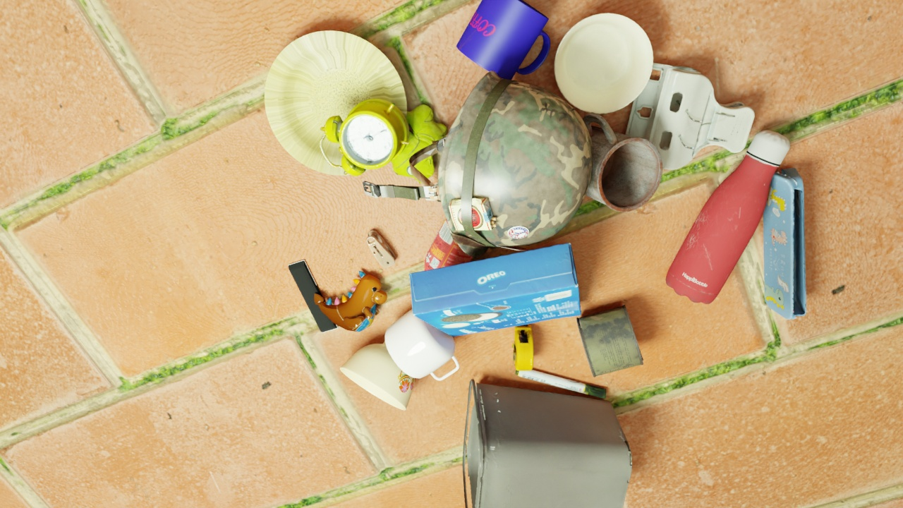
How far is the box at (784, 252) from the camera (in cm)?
87.3
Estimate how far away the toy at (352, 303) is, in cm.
96.8
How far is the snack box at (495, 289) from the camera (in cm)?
85.2
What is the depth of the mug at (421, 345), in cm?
96.1
